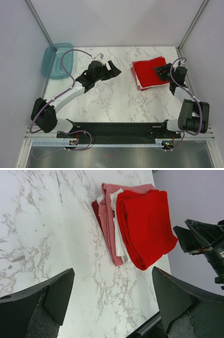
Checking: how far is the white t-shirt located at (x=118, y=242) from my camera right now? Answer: 0.406 metres
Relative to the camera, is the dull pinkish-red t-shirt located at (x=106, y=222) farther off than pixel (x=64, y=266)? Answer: yep
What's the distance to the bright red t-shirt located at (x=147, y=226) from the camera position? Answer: 0.402 metres
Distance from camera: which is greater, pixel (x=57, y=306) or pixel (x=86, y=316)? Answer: pixel (x=86, y=316)
